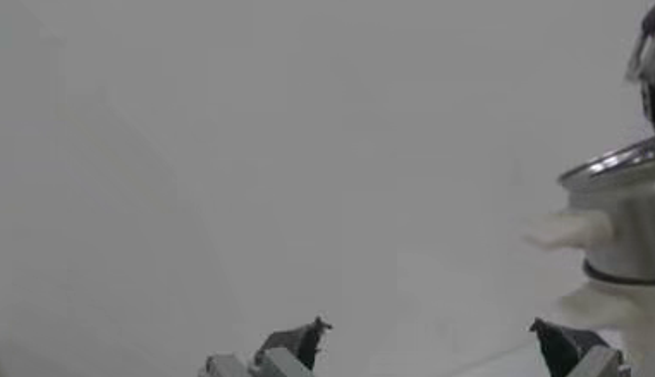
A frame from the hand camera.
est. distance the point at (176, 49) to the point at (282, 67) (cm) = 12.3
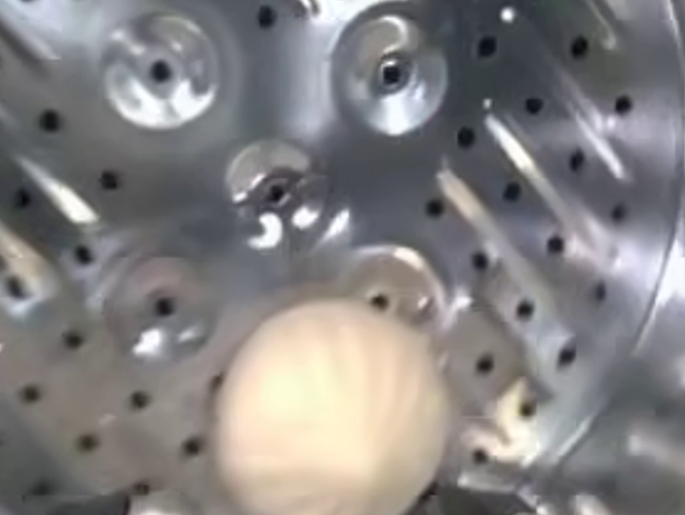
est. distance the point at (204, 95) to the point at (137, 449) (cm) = 11.9
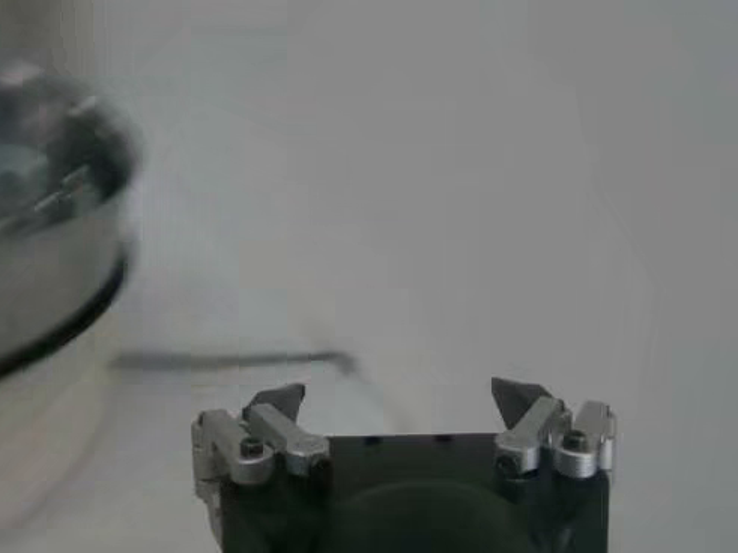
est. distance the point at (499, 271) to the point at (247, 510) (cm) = 30.4
